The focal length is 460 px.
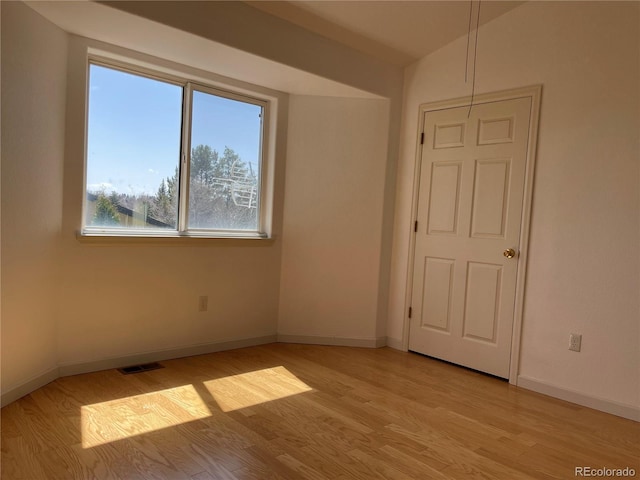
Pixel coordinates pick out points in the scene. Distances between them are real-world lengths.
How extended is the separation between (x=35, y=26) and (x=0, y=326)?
1600 mm

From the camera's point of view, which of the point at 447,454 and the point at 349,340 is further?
the point at 349,340

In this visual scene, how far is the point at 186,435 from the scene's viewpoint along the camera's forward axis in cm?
224

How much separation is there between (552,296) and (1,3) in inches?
140

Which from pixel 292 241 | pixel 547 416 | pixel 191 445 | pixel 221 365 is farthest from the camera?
pixel 292 241

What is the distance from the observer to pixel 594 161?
9.47 ft

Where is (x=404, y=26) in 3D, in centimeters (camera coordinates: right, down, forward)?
(61, -154, 331)

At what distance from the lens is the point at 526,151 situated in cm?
319

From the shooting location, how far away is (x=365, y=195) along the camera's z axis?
3898 millimetres

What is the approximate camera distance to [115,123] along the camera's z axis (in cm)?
310

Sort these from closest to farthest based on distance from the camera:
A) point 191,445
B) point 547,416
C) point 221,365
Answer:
point 191,445, point 547,416, point 221,365

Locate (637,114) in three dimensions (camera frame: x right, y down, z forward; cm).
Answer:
(188, -74, 273)

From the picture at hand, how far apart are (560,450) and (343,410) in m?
1.12

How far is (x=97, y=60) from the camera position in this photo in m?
2.95

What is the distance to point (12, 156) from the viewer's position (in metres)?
2.39

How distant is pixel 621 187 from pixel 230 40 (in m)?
2.54

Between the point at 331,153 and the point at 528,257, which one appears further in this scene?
the point at 331,153

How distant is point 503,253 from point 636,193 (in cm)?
88

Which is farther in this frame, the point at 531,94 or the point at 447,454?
the point at 531,94

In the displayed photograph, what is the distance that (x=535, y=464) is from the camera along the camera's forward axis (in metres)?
2.15

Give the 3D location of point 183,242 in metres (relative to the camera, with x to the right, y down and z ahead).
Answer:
(-1.00, 0.02, 3.37)

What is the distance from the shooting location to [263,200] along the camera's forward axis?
3.92 metres

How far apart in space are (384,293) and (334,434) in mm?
1813
